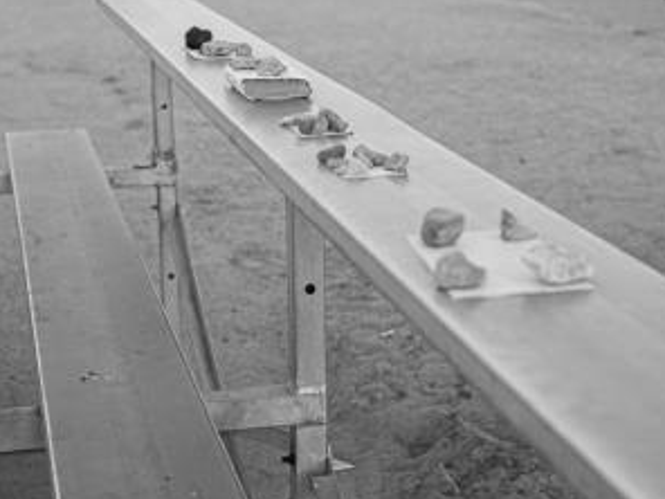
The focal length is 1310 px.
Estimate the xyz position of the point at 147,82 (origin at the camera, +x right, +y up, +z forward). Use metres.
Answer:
(-1.34, 1.21, 9.46)

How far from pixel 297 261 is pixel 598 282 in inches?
45.3

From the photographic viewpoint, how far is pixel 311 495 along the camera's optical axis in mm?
2829

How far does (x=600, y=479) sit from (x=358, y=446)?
2581mm

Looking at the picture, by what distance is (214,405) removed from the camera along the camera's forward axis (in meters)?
2.72

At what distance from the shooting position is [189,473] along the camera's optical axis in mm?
2448

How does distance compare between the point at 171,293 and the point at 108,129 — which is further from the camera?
the point at 108,129

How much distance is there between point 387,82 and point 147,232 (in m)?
4.13

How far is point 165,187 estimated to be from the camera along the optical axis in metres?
4.46

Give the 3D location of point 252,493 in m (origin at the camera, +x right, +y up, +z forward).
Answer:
(-0.21, -0.65, 3.57)

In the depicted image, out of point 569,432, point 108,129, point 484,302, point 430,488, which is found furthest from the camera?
point 108,129

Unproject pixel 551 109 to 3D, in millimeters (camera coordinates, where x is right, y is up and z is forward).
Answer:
(1437, 920, 8551)

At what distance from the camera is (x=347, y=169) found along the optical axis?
2.21 m

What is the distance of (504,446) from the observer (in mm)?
3751

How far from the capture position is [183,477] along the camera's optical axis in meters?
2.44

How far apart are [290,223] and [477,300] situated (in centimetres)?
117

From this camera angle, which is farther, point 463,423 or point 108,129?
point 108,129

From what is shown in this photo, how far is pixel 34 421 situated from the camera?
8.24 feet

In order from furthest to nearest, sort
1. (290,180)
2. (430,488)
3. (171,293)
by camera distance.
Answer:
(171,293) → (430,488) → (290,180)

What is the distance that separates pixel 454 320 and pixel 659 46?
36.1 feet

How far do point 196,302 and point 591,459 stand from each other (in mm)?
2819

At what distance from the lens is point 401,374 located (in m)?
4.23

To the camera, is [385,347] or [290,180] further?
[385,347]
